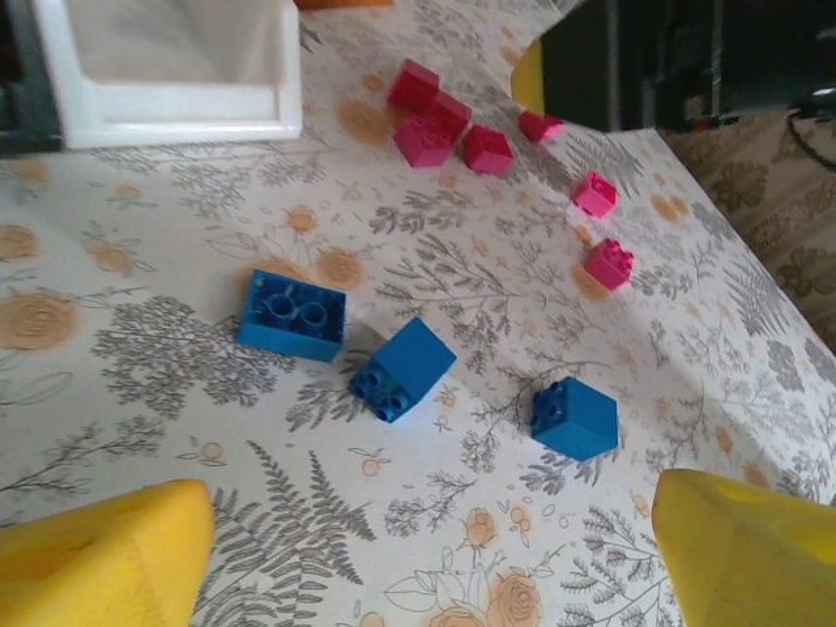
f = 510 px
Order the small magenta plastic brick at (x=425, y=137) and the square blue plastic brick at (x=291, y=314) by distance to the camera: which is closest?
The square blue plastic brick is nearer.
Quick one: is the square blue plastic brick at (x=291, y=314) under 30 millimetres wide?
no
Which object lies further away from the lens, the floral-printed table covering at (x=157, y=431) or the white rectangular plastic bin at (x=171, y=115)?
The white rectangular plastic bin sits farther back.
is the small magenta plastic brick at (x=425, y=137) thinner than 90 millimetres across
yes
